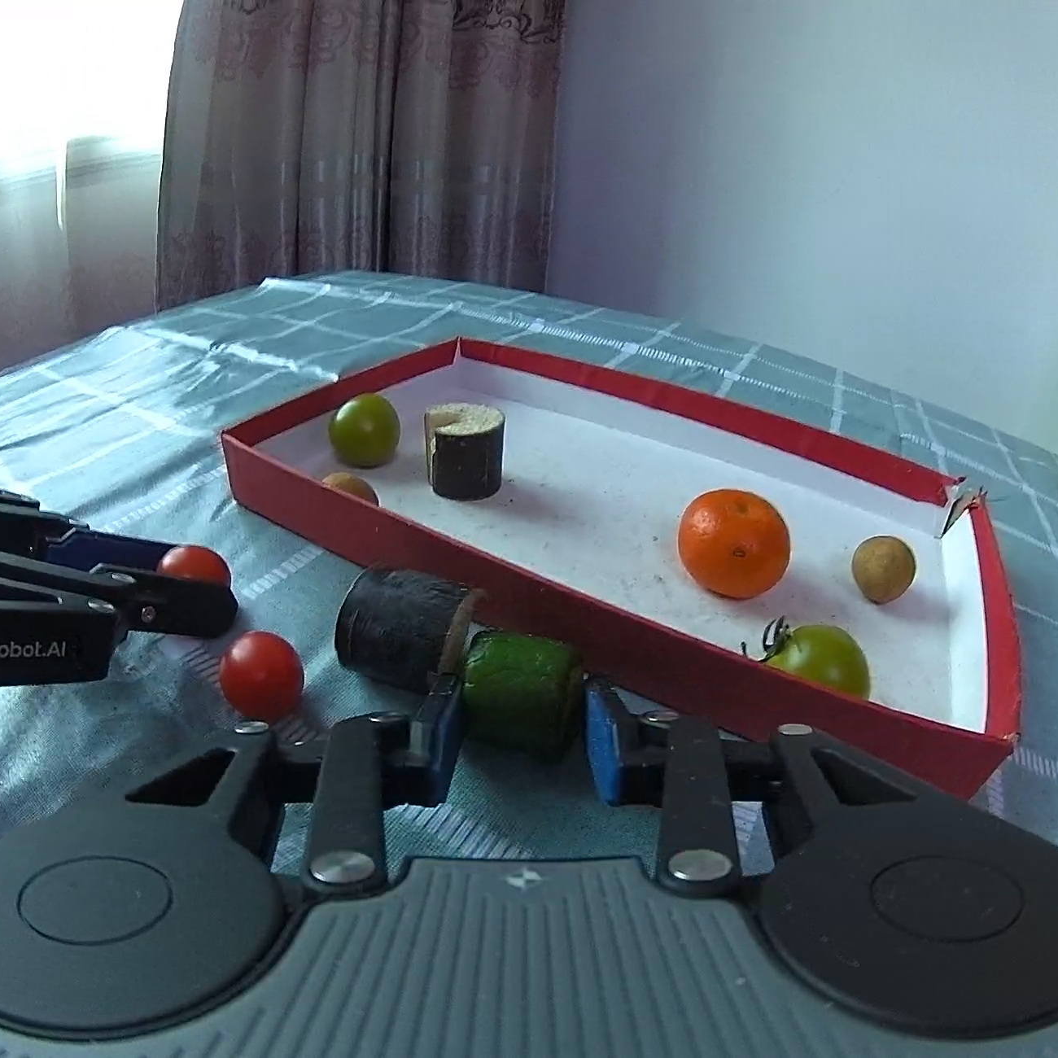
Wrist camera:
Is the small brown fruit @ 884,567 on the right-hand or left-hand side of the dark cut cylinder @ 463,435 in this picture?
Right
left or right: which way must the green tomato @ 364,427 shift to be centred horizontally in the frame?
Right
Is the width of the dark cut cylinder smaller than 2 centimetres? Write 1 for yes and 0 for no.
0
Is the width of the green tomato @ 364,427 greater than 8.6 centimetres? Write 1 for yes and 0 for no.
0
